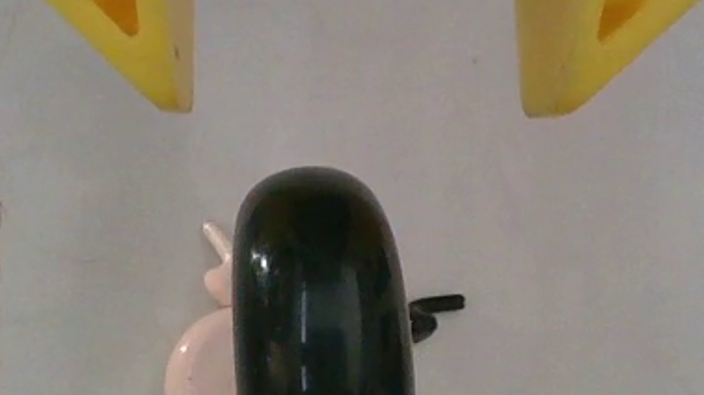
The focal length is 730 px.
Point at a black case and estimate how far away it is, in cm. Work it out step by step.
Location: (315, 358)
Edges: (236, 362), (412, 358)
Size in pixels = sqrt((412 - 236)^2 + (362 - 358)^2) = 176 px
Real size: about 1.9 cm
Distance from the camera = focal length * real size / size in pixels = 730 * 1.9 / 176 = 7.9 cm
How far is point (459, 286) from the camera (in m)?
0.281
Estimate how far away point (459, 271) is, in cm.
28.3
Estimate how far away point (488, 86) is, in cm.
31.5
